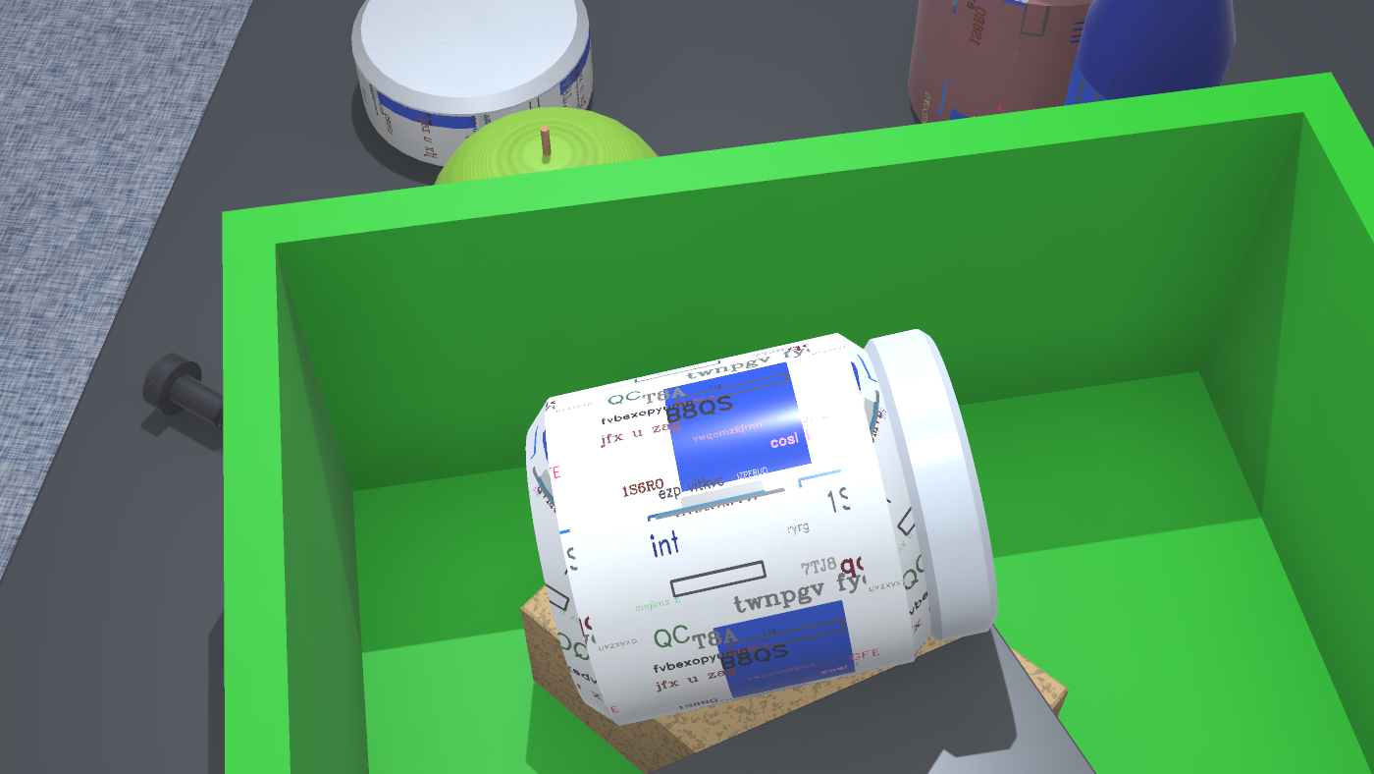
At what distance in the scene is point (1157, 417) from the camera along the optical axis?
534 mm

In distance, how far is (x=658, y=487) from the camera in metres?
0.353

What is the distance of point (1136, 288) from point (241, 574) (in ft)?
0.909

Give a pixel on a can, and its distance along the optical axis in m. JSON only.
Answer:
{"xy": [466, 66], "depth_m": 0.585}

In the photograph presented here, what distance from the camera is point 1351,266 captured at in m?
0.436

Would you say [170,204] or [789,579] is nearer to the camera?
[789,579]

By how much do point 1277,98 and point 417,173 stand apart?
29.7 cm

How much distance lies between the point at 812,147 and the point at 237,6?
1493 mm

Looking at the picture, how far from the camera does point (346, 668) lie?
0.450 meters

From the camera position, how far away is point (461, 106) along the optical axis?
57.6cm

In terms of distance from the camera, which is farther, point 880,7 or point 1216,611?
point 880,7

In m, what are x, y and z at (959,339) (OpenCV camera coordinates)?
(0.083, -0.014, 0.508)

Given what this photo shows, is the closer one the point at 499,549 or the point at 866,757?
the point at 866,757

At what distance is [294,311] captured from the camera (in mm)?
445

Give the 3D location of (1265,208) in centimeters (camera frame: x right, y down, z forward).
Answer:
(16.6, -5.1, 48.1)

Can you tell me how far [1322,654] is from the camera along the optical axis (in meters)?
0.484

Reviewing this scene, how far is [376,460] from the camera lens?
0.509m

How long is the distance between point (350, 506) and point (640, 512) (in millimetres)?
183
